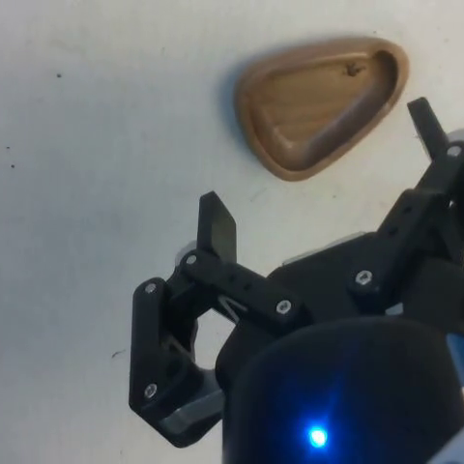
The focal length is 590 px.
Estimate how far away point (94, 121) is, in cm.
34.4
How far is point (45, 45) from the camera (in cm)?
31.7
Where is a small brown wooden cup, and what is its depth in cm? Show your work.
Pixel: (322, 101)
Edge pixels: (248, 144), (390, 41)
Apparent size = sqrt((390 - 248)**2 + (144 - 41)**2) = 175 px
Real size ~ 9.4 cm
Distance = focal length * real size / apparent size = 590 * 9.4 / 175 = 31.7 cm
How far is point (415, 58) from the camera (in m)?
0.331
